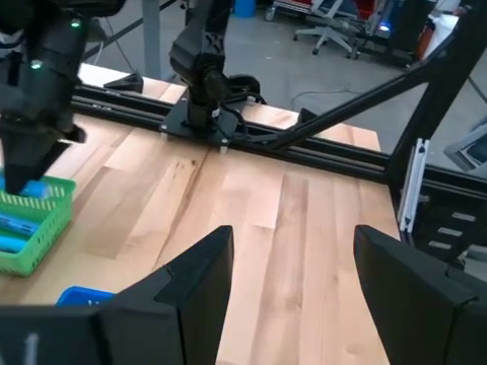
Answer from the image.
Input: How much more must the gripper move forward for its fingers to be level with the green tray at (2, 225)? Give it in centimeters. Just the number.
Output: 24.4
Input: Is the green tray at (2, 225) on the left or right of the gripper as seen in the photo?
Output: left
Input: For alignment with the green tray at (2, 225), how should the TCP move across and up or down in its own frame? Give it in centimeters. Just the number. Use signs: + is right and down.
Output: (-32.0, 11.8)
